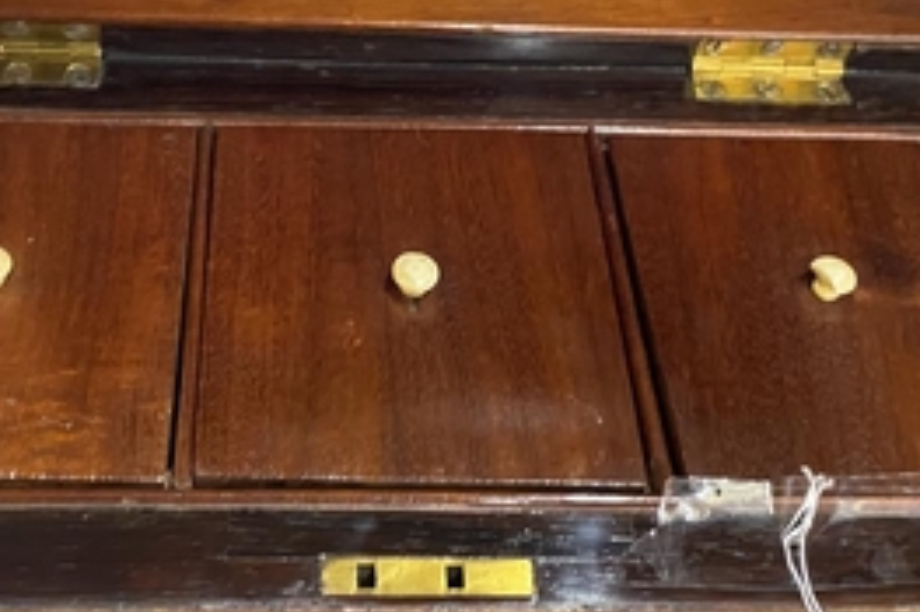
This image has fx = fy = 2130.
[request] how big is the brass lock plate at pixel (428, 578) lengthwise
Use meters.
[reply] 0.041
